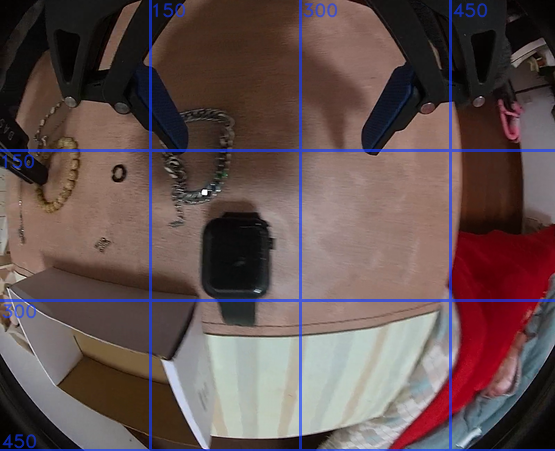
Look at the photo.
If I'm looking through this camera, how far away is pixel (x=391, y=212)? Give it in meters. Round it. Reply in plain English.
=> Maybe 0.14 m.
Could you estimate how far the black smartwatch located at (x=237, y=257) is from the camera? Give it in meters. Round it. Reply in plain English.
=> 0.09 m.
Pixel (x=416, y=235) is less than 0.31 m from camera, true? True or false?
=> true
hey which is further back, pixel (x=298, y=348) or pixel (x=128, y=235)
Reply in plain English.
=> Pixel (x=298, y=348) is further away.
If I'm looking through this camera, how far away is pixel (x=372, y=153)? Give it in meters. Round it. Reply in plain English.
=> Depth: 0.11 m.
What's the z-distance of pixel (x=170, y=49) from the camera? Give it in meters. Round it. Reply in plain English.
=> Roughly 0.11 m from the viewpoint.
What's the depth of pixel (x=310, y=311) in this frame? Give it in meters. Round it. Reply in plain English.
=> Roughly 0.14 m.
